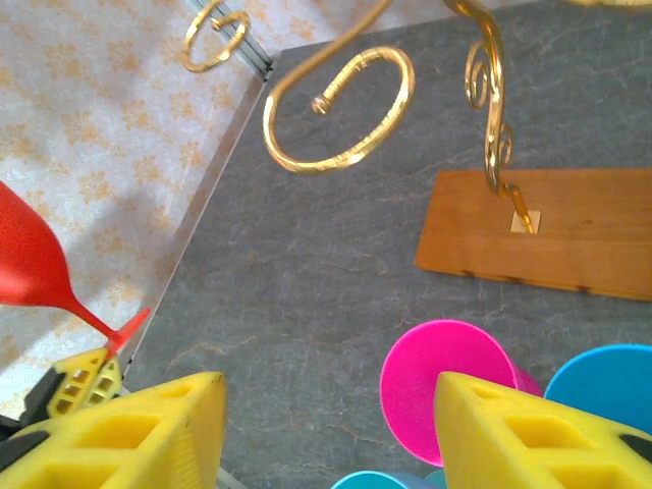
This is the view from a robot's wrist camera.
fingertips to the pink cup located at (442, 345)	19.4 cm
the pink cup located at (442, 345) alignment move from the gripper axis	7.6 cm right, then 10.9 cm down
